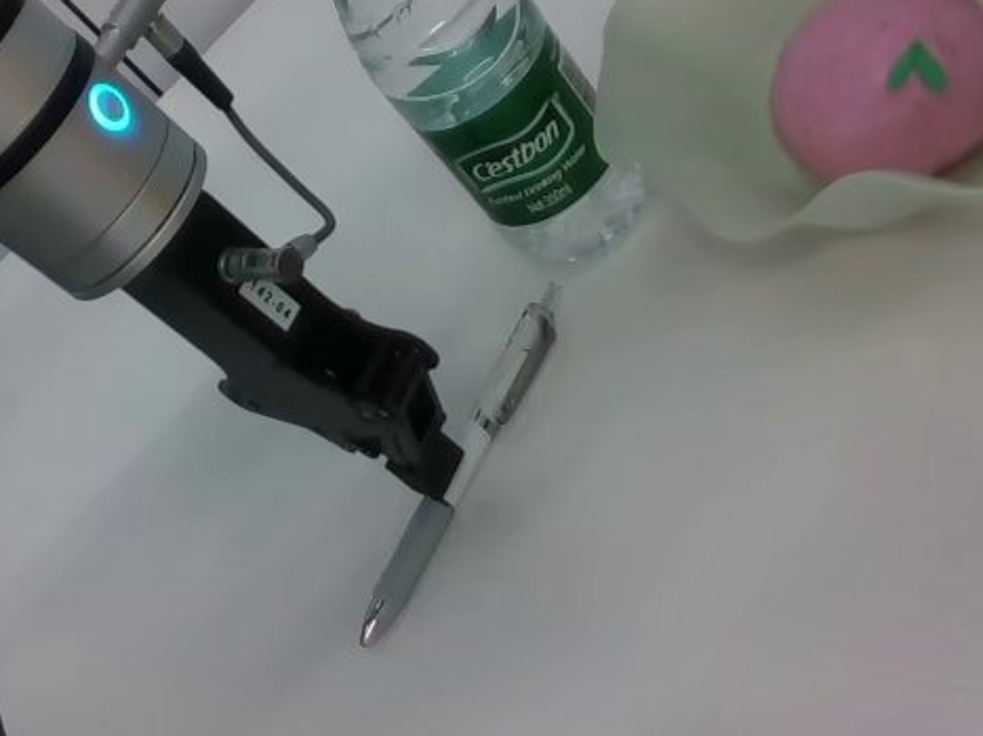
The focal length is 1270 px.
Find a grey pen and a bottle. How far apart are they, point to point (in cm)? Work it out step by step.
Grey pen: pixel (520, 360), depth ≈ 45.2 cm
Bottle: pixel (445, 30), depth ≈ 41.7 cm
Difference across the image ≈ 11.3 cm
Depth difference = 45.2 − 41.7 = 3.5 cm
Straight-line distance = √(difference across the image² + depth difference²) = √(11.3² + 3.5²) = 11.8 cm
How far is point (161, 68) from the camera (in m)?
0.854
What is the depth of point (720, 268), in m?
0.432
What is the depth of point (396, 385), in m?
0.380
